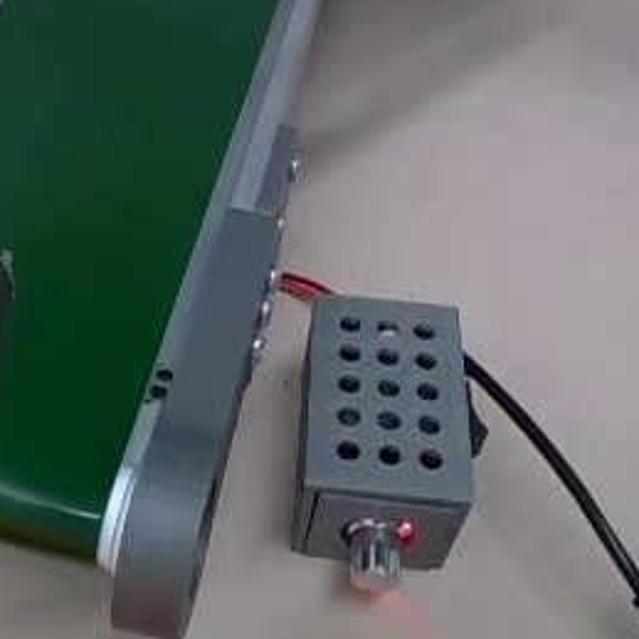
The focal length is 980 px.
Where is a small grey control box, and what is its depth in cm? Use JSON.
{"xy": [386, 408], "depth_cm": 21.3}
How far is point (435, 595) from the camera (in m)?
0.220
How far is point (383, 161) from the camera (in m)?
0.342
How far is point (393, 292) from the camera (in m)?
0.298
